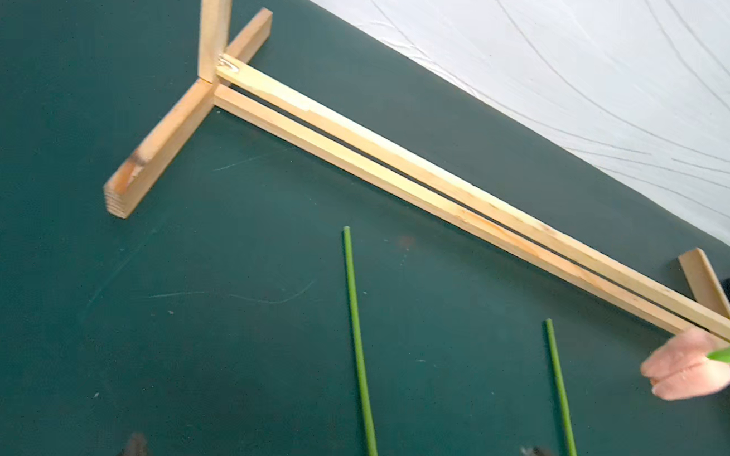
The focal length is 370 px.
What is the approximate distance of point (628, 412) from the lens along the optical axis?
0.318 meters

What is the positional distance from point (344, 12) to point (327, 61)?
0.115 meters

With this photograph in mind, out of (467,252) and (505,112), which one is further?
(505,112)

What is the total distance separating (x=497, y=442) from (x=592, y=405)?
0.109 m

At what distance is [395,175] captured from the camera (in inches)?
13.43

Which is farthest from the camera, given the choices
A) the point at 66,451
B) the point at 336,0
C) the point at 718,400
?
the point at 336,0

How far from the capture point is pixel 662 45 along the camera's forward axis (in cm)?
48.7

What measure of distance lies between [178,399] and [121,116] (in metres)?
0.201

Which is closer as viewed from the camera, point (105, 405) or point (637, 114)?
point (105, 405)

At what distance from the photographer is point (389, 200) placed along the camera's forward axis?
343mm

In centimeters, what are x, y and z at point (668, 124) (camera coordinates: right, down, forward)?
(40.3, -12.7, 54.0)

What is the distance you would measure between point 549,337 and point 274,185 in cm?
26.2

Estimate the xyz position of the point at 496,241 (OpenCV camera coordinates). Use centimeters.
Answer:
(12.1, 1.3, 35.9)

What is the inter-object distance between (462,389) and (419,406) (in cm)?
3.9

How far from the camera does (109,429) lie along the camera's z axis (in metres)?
0.167

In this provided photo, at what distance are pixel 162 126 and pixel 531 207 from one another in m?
0.372

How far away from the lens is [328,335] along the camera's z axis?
243 millimetres

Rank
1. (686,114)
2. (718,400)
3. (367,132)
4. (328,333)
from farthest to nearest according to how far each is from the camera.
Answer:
1. (686,114)
2. (718,400)
3. (367,132)
4. (328,333)

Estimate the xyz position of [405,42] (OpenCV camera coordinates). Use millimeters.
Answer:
(52, -230, 526)

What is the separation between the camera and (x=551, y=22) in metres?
0.491

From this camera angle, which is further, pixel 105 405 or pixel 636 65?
pixel 636 65

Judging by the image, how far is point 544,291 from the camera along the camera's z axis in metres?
0.361

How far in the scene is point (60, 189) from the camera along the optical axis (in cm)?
22.1
